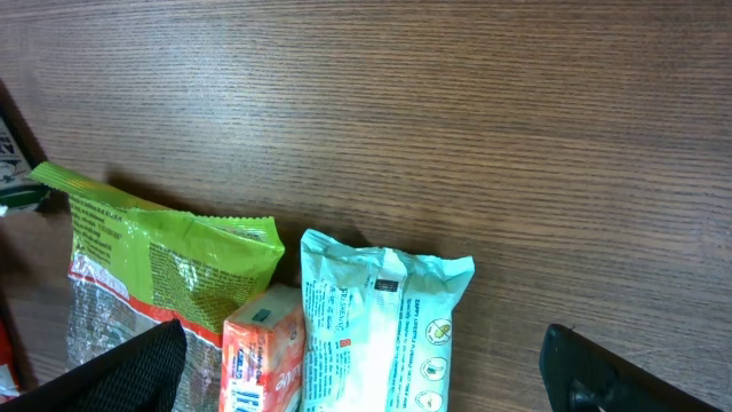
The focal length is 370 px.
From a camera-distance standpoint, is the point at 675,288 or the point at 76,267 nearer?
the point at 675,288

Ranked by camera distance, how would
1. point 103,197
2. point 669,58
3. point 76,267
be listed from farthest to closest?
1. point 76,267
2. point 103,197
3. point 669,58

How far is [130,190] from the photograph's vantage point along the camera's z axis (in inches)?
8.74

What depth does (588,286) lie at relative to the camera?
0.565 feet

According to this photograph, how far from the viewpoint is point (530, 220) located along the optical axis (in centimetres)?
17.4

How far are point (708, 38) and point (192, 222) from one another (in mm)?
233

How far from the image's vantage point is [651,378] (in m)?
0.066

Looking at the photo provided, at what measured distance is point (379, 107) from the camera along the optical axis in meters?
0.182

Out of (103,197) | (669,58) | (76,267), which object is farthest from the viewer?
(76,267)

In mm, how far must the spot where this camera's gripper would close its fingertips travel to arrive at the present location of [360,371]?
89

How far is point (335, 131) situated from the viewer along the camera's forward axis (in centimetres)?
18.9

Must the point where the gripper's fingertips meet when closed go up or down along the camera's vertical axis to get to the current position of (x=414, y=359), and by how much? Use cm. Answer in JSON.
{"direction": "down", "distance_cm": 3.3}

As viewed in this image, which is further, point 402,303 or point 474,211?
point 474,211

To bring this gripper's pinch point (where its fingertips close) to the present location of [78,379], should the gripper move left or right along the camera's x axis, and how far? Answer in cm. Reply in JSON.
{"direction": "left", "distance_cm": 4.9}

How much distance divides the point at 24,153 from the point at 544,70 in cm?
30.2

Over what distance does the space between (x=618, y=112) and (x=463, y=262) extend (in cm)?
9.3

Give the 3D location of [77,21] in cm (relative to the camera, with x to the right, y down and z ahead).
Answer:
(-16.6, -10.7, 21.4)

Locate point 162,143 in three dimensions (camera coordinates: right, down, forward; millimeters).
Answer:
(-115, -35, 213)

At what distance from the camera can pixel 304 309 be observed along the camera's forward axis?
7.00 inches

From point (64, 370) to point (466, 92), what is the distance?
319 millimetres

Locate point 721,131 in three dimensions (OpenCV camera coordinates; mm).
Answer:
(148, -30, 152)

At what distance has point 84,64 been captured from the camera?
8.54 inches

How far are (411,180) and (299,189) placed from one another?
0.059 metres

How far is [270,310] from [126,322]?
10.1cm

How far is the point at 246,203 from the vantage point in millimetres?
206

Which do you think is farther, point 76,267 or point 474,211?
point 76,267

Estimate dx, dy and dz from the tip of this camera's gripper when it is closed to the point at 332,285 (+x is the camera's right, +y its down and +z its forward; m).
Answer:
(-0.013, 0.001, 0.072)
